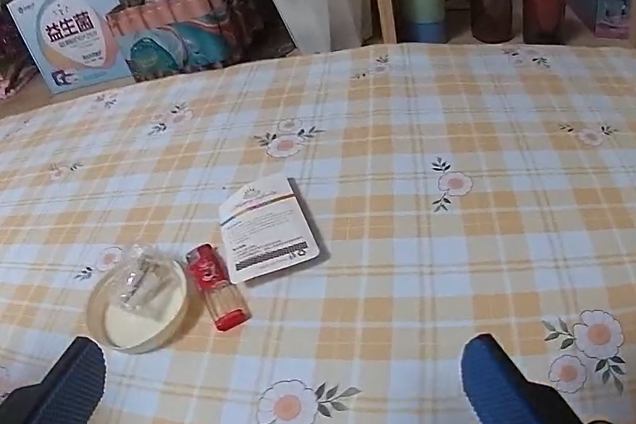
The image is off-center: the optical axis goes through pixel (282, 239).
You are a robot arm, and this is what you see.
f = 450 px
With the camera at the origin and axes x right, y up, z forward, what are the coordinates of the red lighter in cm?
-5.1, -5.7, 33.7
Hey, could you tell me where the white printed card sits relative to the gripper camera? Give me x, y, z in cm, with the axes defined as x right, y up, z forward.
-1.0, -1.1, 35.6
